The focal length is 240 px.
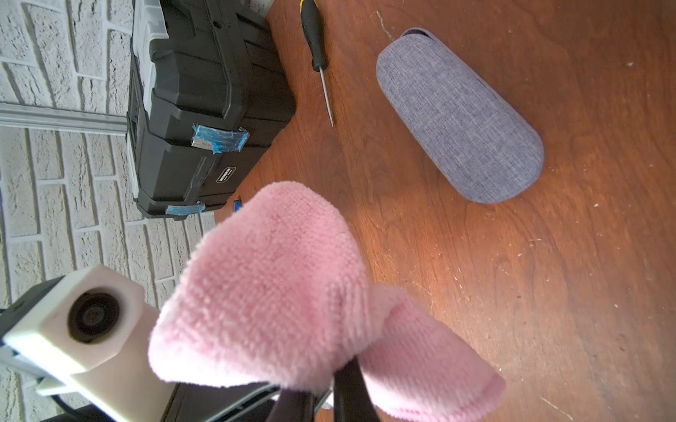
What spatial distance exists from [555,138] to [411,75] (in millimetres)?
115

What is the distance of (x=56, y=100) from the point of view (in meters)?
0.546

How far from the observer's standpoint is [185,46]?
0.275 meters

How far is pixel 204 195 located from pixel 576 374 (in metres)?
0.573

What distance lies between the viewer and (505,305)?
0.664ft

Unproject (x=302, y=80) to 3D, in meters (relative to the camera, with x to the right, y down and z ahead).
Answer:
(-0.041, -0.182, 0.360)

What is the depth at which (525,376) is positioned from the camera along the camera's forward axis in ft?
0.648

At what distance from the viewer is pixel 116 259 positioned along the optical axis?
605 millimetres

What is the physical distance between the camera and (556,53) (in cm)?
16.6

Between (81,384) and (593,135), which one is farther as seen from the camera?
(593,135)

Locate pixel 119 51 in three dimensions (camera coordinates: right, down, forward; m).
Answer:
(-0.416, -0.292, 0.469)

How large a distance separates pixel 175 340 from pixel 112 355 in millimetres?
113

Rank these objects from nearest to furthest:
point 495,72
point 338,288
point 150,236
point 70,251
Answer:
point 338,288 → point 495,72 → point 70,251 → point 150,236

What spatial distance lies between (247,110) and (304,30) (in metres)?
0.123

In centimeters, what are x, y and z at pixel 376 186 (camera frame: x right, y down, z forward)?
(5.6, -2.5, 28.3)

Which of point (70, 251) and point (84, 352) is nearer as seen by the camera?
point (84, 352)

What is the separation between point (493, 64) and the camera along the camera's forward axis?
0.191 m

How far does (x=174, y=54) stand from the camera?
0.264m

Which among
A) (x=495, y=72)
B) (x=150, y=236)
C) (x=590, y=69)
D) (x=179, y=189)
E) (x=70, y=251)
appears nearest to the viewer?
(x=590, y=69)

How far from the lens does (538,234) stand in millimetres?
182

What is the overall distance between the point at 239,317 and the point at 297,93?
367 millimetres

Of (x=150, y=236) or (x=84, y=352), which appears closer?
(x=84, y=352)

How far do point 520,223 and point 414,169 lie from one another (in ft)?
0.326
